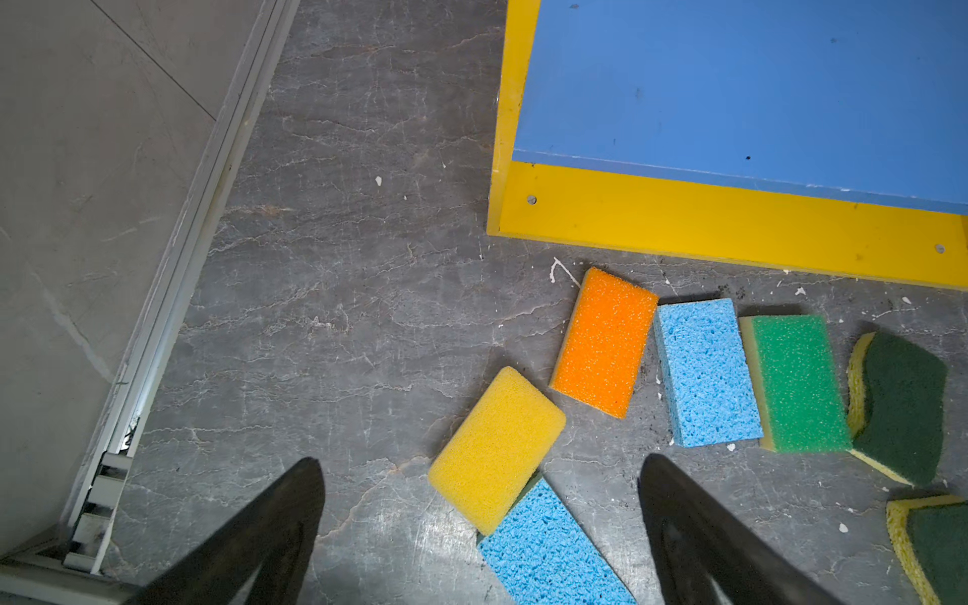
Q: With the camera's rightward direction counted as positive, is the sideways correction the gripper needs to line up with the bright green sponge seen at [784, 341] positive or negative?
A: Positive.
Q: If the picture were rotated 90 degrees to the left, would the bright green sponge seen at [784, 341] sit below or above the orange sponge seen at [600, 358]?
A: Above.
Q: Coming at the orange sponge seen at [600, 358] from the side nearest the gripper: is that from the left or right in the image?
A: Left.
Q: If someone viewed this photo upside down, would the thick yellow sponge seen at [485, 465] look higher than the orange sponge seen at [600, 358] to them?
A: Yes.
